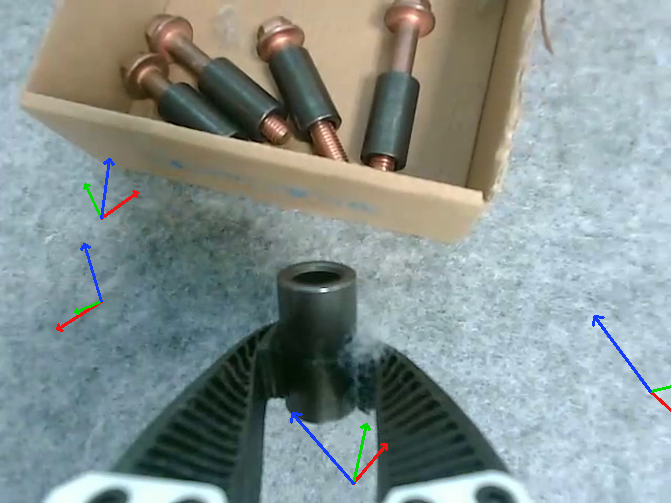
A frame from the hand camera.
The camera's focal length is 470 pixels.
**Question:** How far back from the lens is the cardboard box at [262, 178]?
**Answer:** about 0.159 meters

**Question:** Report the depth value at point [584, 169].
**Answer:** about 0.184 meters

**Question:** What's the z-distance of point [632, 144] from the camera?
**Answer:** about 0.184 meters

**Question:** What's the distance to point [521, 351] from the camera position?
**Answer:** about 0.173 meters

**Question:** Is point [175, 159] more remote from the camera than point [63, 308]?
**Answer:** nope

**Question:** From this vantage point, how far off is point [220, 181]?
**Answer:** about 0.176 meters

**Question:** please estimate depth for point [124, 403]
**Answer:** about 0.180 meters

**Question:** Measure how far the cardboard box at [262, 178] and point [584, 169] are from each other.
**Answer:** about 0.123 meters

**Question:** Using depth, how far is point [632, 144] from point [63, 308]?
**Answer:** about 0.233 meters

